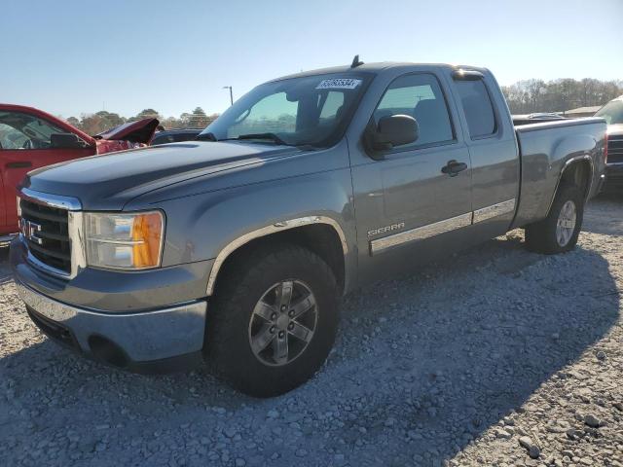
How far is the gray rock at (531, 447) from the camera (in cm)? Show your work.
Edges: (521, 436), (538, 457)
True span ≈ 13.3 cm
Apparent span = √((538 − 521)² + (457 − 436)²) = 27 px
Focal length ≈ 510 px
Depth = focal length × true span ÷ apparent span = 510 × 13.3 ÷ 27 = 251.2 cm
